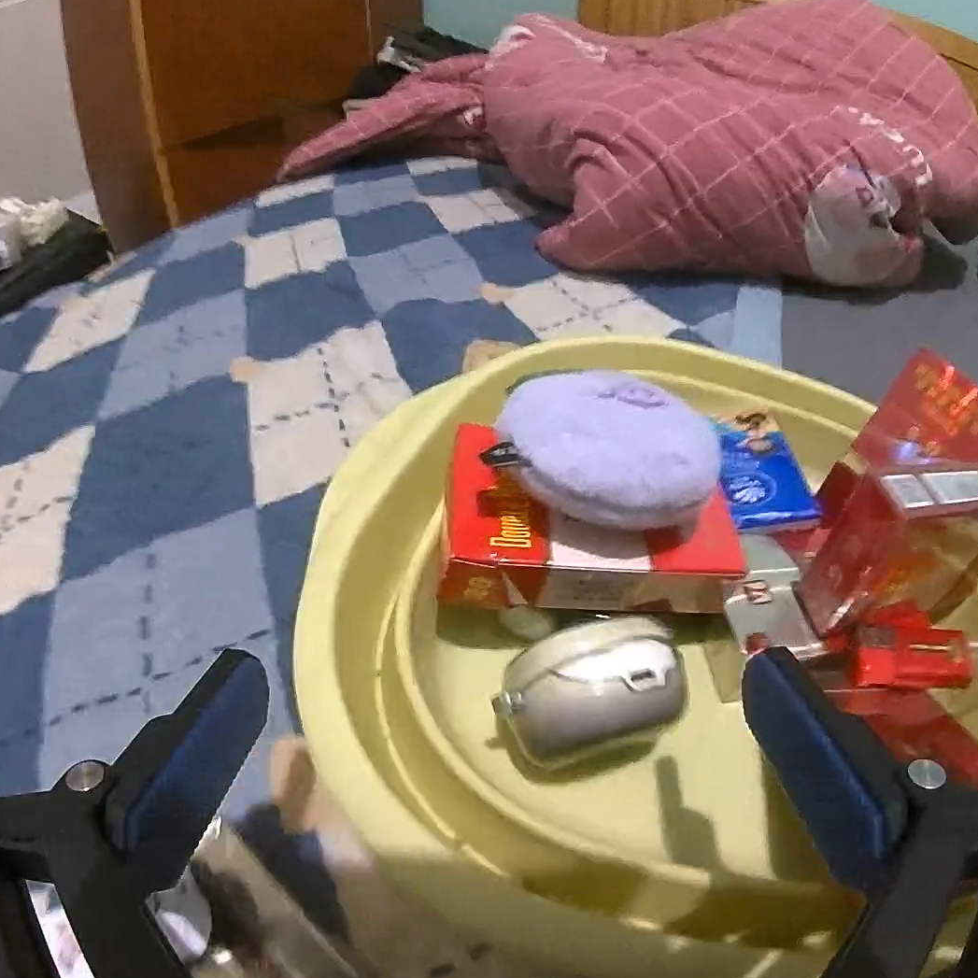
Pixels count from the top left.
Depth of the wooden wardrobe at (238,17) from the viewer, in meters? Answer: Approx. 0.975 meters
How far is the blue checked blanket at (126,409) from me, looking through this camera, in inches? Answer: Approx. 13.6 inches
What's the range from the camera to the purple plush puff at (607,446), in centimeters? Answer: Approx. 19.6 centimeters
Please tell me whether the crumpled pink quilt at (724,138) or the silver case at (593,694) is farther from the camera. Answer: The crumpled pink quilt
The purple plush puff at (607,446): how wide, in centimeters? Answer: Approx. 8.1 centimeters
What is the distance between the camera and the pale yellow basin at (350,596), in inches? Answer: Approx. 8.1 inches
